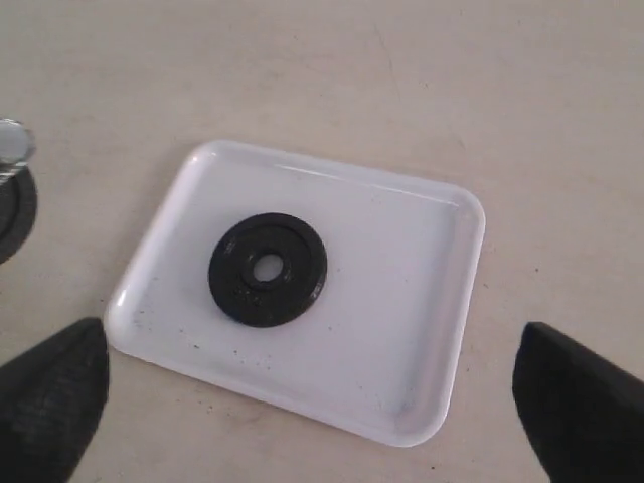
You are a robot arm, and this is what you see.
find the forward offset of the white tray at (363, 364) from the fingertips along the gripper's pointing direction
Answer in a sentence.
Along the gripper's pointing direction, the white tray lies ahead of the fingertips by 18.5 cm.

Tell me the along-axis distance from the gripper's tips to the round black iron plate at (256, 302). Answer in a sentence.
The remaining forward travel before the fingers are even with the round black iron plate at (256, 302) is 22.0 cm.

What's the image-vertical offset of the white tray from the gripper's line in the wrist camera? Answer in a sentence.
The vertical component of the white tray's offset from the gripper axis, in the wrist image, is 14.3 cm down.

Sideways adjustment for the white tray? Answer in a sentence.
The lateral move that lines the hand up with the white tray is 3.3 cm to the right.

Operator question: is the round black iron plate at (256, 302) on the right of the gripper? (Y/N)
N

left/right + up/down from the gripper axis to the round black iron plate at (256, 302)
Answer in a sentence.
The gripper should go 4.4 cm to the left and 11.3 cm down.

